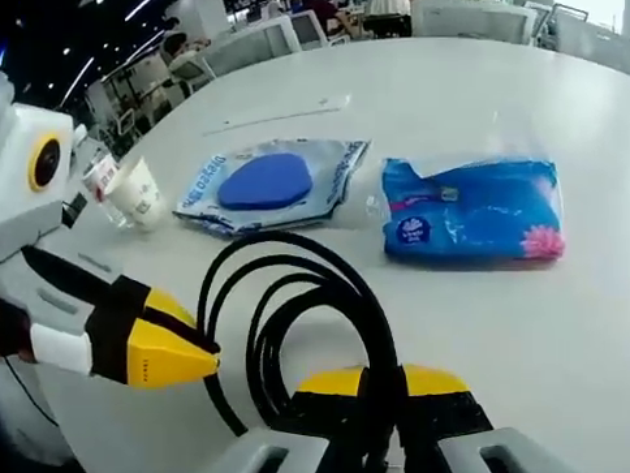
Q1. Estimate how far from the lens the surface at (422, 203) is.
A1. roughly 7.1 inches

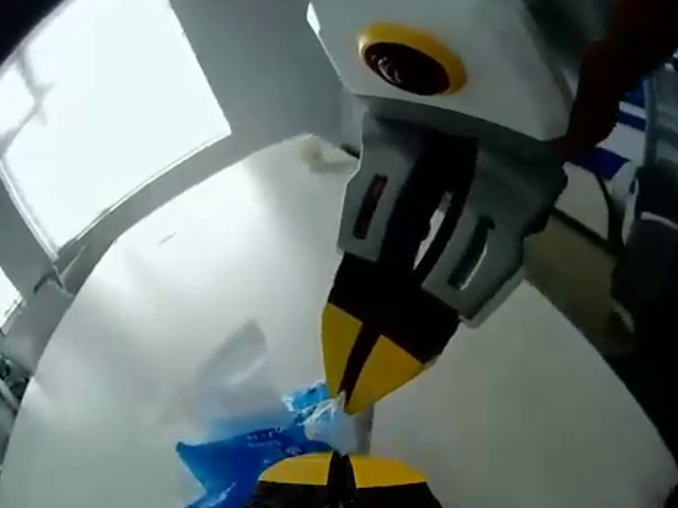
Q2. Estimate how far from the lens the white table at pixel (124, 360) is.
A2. roughly 17.7 inches

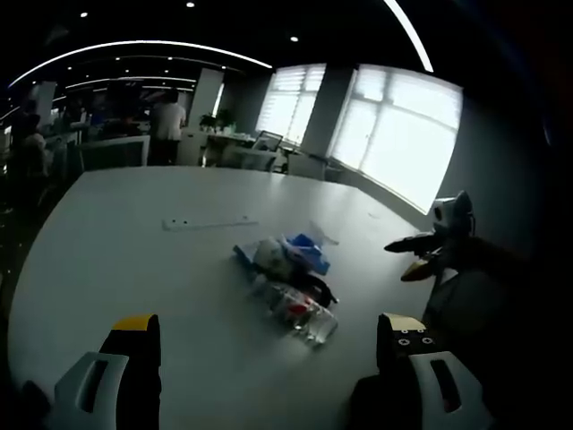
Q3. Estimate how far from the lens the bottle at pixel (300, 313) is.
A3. roughly 12.3 inches

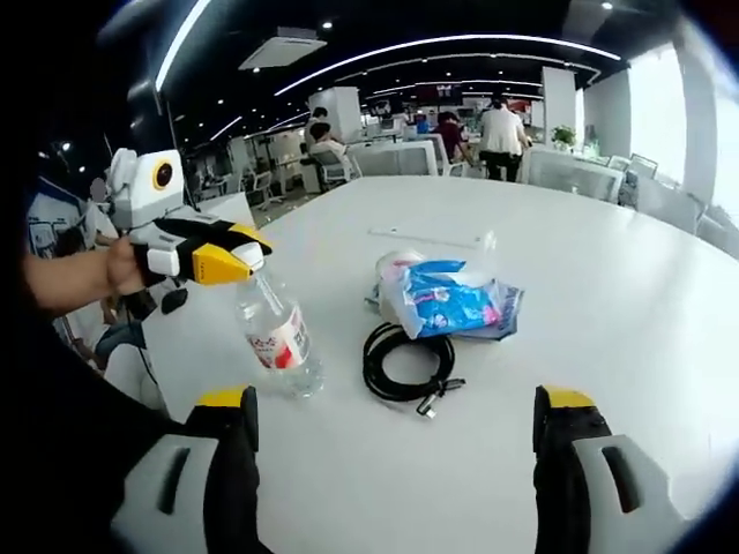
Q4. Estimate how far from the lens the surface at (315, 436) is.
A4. roughly 8.6 inches

